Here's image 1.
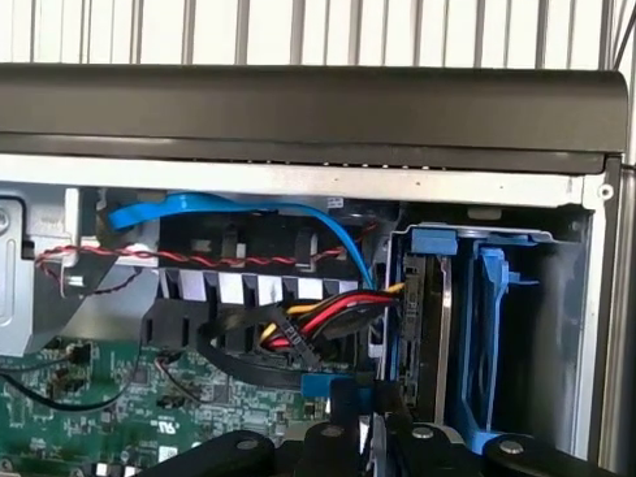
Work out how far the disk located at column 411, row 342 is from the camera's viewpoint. ~19.5 cm
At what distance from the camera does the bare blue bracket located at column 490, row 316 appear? ~21.2 cm
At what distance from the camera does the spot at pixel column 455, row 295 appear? ~22.6 cm
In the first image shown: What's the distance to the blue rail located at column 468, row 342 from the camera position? ~22.7 cm
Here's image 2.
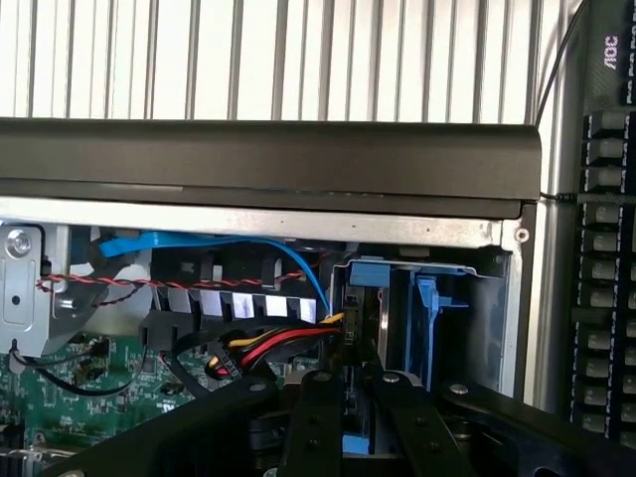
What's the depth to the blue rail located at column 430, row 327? ~18.6 cm
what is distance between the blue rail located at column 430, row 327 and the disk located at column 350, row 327 ~4.4 cm
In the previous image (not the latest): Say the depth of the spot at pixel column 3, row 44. ~39.8 cm
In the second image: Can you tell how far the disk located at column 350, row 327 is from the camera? ~16.6 cm
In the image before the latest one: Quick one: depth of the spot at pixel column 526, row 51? ~34.6 cm
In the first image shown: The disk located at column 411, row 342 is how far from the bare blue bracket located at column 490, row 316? ~4.1 cm
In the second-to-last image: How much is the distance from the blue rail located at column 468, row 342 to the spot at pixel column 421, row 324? ~4.4 cm
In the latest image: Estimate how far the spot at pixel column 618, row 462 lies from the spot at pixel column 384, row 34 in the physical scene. ~33.6 cm
